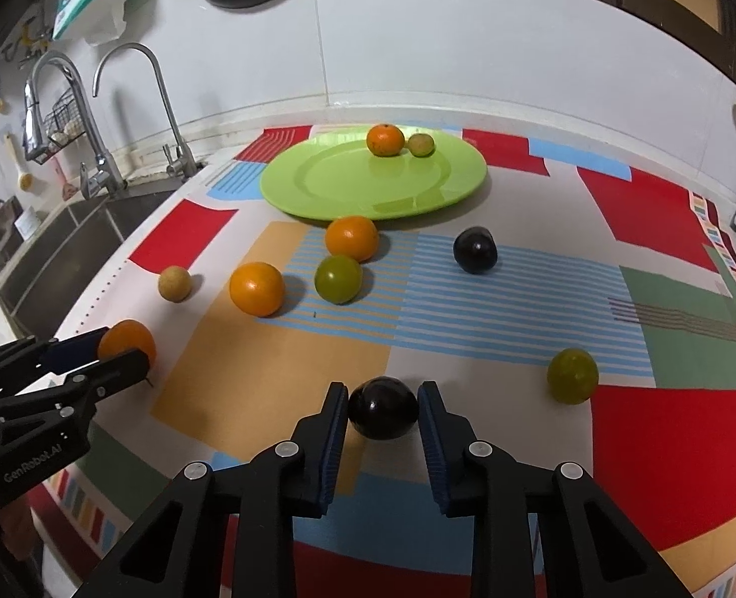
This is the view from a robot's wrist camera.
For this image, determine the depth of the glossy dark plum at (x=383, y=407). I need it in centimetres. It's 10.4 centimetres away.
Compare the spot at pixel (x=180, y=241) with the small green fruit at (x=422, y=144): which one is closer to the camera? I'd say the spot at pixel (x=180, y=241).
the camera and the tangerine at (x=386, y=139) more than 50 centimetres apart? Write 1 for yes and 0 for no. 0
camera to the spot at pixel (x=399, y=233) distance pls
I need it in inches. About 8.7 inches from the camera.
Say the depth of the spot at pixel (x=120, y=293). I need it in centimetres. 20.6 centimetres, roughly.
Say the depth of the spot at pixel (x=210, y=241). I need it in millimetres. The spot at pixel (x=210, y=241) sits about 244 millimetres away.
